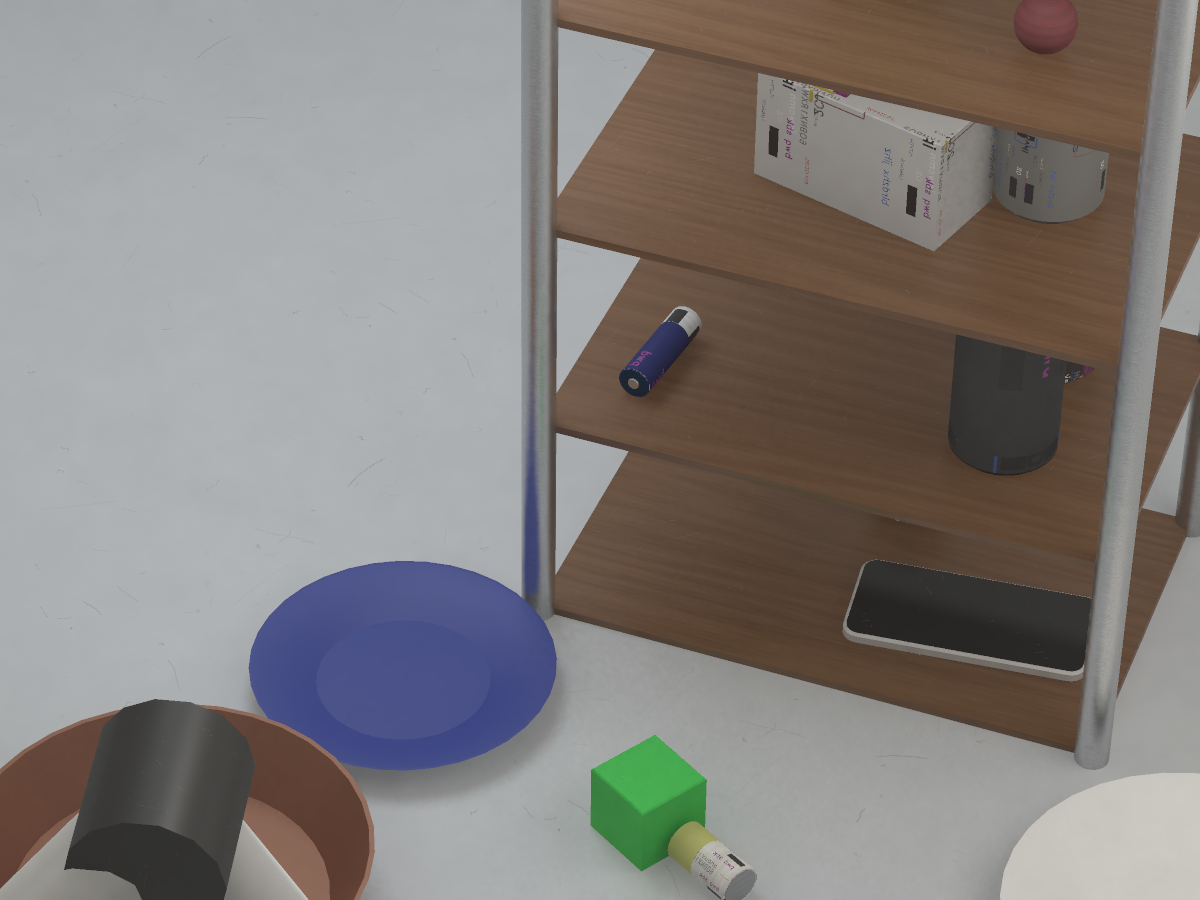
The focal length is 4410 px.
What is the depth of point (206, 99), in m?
3.170
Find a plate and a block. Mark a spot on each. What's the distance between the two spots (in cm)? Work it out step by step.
Plate: pixel (404, 664), depth ≈ 271.0 cm
Block: pixel (645, 800), depth ≈ 255.9 cm
Difference in the image plane ≈ 16.3 cm
Depth difference = 271.0 - 255.9 = 15.1 cm
Total distance = sqrt(difference in the image plane^2 + depth difference^2) = sqrt(16.3^2 + 15.1^2) = 22.2 cm
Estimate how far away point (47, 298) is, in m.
2.991
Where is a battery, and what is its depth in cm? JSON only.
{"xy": [660, 351], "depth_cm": 267.8}
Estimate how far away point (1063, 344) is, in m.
2.482
